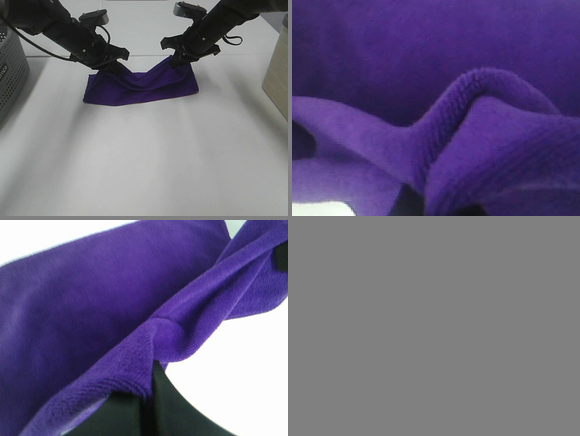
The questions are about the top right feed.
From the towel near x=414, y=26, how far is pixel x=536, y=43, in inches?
2.4 inches
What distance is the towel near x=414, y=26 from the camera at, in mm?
230 millimeters
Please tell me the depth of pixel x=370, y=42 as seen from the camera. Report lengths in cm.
23.6 centimeters
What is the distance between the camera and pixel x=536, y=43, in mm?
211 millimeters
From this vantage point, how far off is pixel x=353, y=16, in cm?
24.1 centimeters
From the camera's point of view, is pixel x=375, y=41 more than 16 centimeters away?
Yes
